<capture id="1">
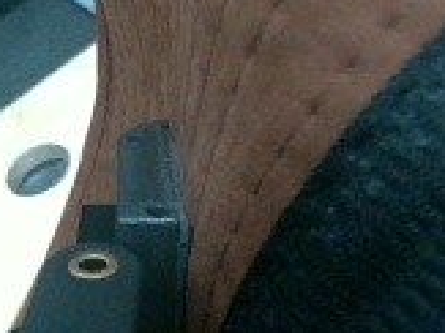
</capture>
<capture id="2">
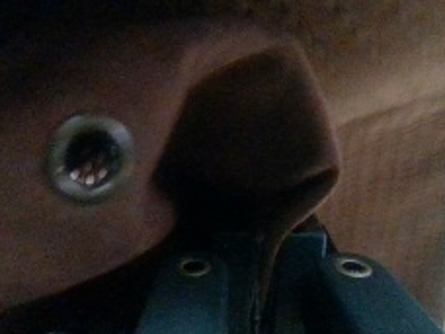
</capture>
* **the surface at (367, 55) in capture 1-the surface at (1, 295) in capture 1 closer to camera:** the surface at (367, 55) in capture 1
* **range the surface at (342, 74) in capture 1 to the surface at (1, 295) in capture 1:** 34 cm
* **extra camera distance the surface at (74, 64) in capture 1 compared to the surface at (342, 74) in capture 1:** 43 cm
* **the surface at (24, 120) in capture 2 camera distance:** 6 cm
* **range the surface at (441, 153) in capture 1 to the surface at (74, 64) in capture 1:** 47 cm
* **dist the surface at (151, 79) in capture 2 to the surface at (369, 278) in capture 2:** 6 cm
